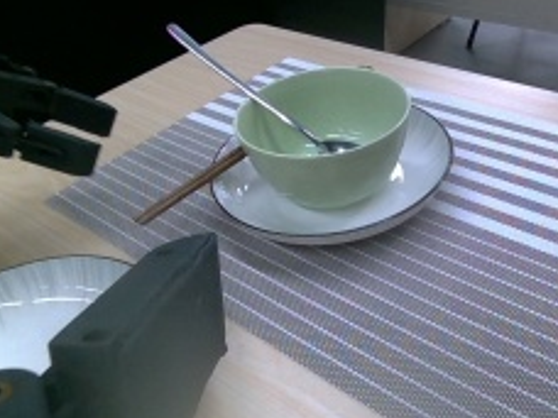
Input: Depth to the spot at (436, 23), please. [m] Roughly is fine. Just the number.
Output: 2.19
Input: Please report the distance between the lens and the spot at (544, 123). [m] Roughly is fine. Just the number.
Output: 0.43
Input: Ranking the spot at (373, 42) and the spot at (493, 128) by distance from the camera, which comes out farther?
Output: spot at (373, 42)
